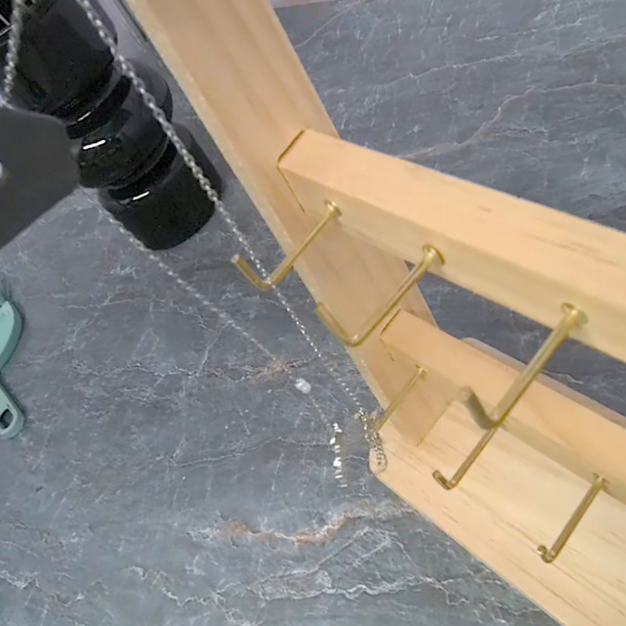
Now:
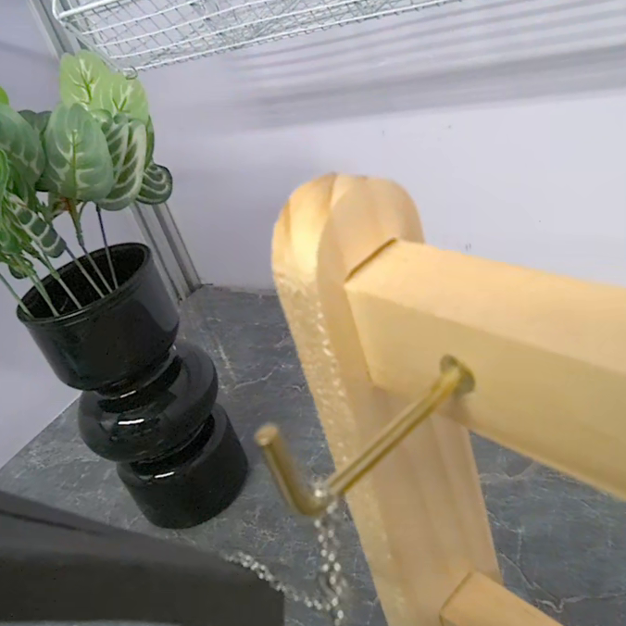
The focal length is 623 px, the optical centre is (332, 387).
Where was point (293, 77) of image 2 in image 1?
out of view
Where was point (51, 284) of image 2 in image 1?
out of view
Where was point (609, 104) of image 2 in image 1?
out of view
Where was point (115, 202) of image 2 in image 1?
out of view
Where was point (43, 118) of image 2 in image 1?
out of view
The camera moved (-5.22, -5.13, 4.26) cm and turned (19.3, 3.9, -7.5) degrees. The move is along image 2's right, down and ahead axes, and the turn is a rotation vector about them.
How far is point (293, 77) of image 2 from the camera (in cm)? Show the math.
Match in image 1: out of view, so can't triangulate
Estimated depth ≈ 56.4 cm
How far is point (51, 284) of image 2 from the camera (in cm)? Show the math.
Match in image 1: out of view, so can't triangulate
Estimated depth ≈ 42.0 cm
